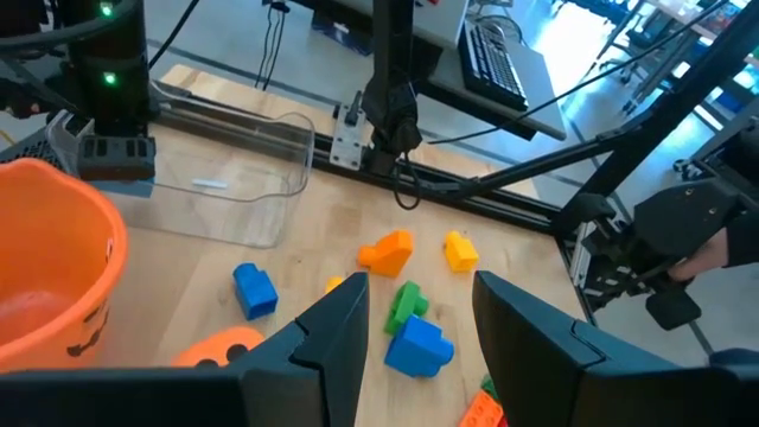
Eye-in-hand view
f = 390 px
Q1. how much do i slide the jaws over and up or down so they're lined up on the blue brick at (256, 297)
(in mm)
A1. Go 142 mm to the left and 159 mm down.

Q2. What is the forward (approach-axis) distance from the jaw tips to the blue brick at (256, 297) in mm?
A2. Around 250 mm to go.

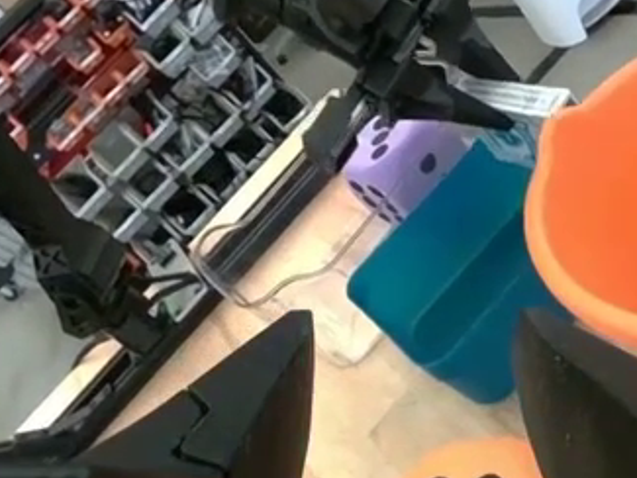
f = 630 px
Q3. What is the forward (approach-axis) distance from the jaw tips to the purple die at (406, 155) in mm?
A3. Around 391 mm to go.

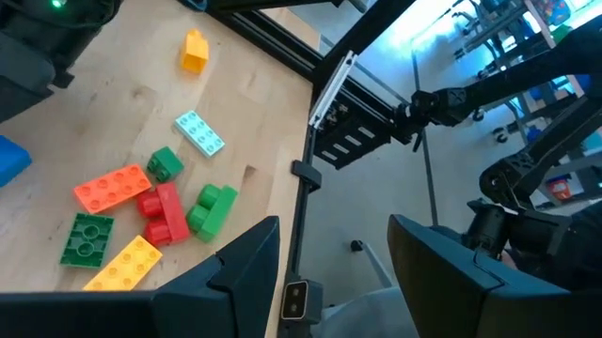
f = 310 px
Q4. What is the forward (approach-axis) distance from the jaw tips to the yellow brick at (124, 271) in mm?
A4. Around 136 mm to go.

